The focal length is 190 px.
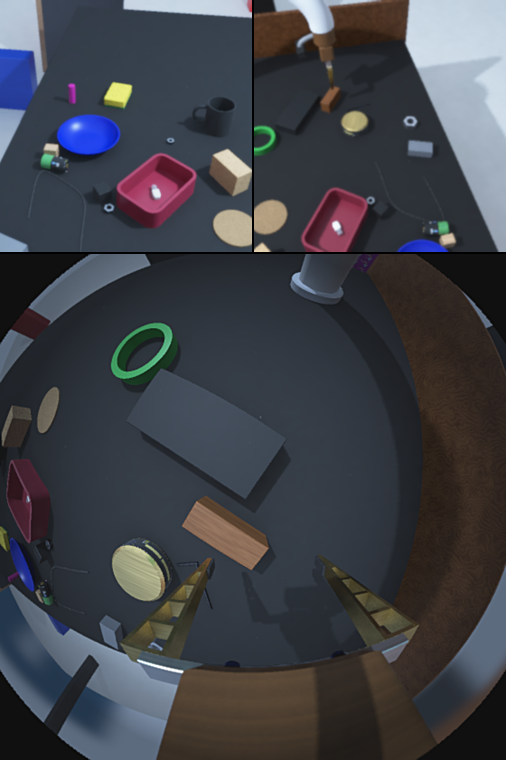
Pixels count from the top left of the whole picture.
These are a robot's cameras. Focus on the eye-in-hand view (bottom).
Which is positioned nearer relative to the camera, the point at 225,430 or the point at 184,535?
the point at 225,430

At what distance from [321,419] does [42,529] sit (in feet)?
1.735

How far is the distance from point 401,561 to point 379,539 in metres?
0.081

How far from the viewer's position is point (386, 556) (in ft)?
0.779

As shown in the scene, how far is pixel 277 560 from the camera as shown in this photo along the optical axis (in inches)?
9.12

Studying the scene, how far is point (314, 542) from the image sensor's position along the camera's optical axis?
228 mm

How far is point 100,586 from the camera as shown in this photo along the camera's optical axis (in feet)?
0.784

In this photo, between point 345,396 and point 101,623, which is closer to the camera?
point 345,396

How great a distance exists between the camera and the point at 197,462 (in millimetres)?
177

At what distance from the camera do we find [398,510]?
224mm

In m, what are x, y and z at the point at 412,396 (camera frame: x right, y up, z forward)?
(0.263, 0.182, 0.189)

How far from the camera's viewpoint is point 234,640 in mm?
260

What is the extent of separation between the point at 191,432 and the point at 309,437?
0.436 feet

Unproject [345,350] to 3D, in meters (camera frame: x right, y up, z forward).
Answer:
(0.133, 0.225, 0.178)

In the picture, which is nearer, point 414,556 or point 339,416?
point 339,416

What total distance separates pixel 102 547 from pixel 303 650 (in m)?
0.395

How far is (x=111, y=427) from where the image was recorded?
0.630 ft

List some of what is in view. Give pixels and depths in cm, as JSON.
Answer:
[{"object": "box", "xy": [206, 431], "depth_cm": 17.1}, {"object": "hex key", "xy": [196, 565], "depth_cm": 22.6}, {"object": "nut", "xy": [49, 544], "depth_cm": 21.3}, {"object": "block", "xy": [226, 532], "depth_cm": 17.9}, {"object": "can", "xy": [142, 569], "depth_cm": 19.4}]
